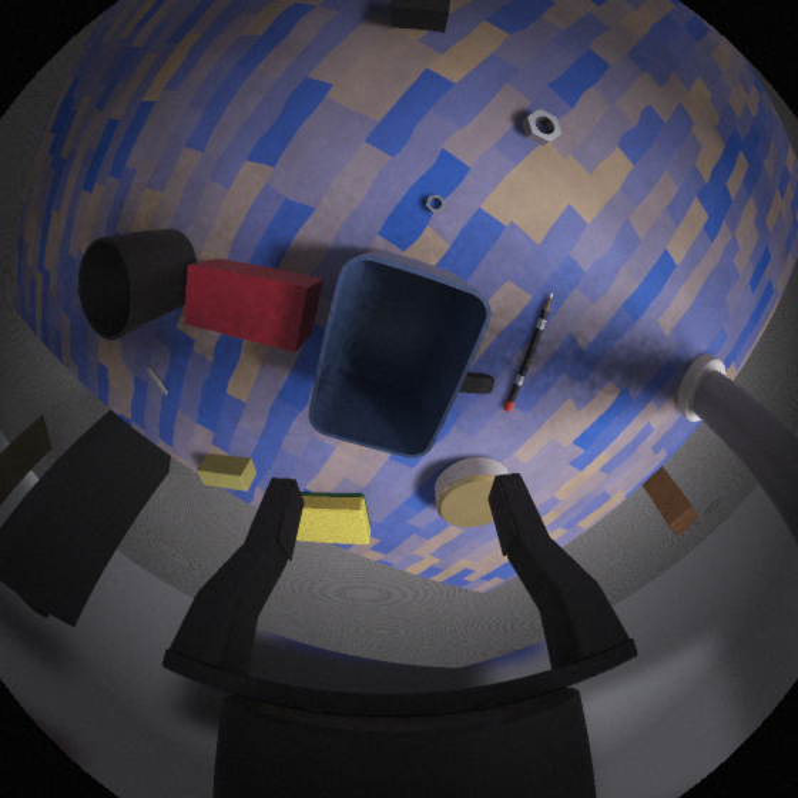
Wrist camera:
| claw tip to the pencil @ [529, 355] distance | 19.5 cm |
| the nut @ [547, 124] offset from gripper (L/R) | 12.0 cm right |
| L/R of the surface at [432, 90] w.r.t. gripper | right |
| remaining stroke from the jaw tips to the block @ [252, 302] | 13.1 cm |
